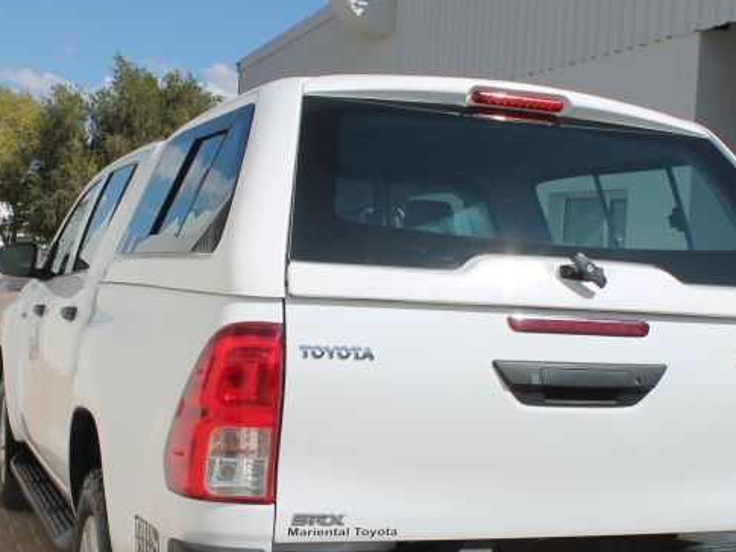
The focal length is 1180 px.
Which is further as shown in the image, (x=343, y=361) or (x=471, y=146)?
(x=471, y=146)

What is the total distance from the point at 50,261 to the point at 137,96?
61.2ft

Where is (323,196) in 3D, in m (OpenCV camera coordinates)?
(-0.12, -0.21, 3.13)

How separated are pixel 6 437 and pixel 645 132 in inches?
173

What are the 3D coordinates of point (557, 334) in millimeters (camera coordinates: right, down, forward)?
(497, 154, 3129)

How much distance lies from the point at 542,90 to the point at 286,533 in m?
1.63

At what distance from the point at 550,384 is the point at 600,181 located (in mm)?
910

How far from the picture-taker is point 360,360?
2923mm

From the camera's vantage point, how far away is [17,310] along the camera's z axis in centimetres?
651

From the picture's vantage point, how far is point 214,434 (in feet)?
9.45

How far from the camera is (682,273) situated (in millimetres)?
3369

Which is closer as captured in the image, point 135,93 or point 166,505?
point 166,505

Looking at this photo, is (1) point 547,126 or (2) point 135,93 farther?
(2) point 135,93

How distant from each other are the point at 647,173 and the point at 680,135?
156 millimetres

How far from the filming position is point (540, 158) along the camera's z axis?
367 centimetres

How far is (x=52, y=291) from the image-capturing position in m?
5.44

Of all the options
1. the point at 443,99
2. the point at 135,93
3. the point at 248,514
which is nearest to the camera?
the point at 248,514

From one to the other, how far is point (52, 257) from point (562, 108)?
337cm

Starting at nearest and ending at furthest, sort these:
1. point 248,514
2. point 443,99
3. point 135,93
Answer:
1. point 248,514
2. point 443,99
3. point 135,93

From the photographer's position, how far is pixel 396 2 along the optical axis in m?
14.7

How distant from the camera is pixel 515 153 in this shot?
142 inches

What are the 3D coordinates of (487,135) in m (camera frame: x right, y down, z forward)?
(0.35, -0.42, 3.56)

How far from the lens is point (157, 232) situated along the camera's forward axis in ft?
13.0
